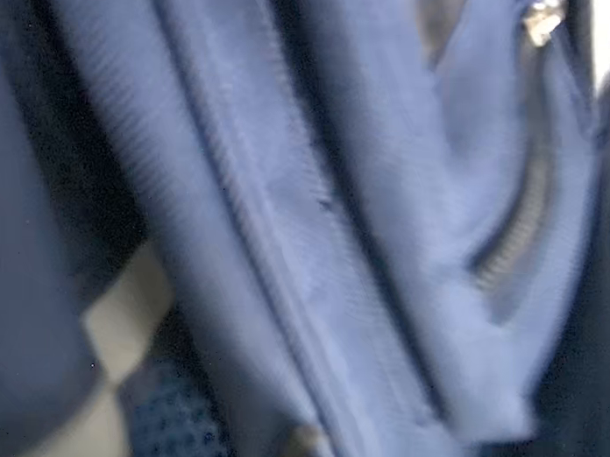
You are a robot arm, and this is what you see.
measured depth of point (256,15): 3.0 inches
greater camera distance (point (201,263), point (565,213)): Point (565,213)
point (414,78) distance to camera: 3.8 inches
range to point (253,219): 3.3 inches
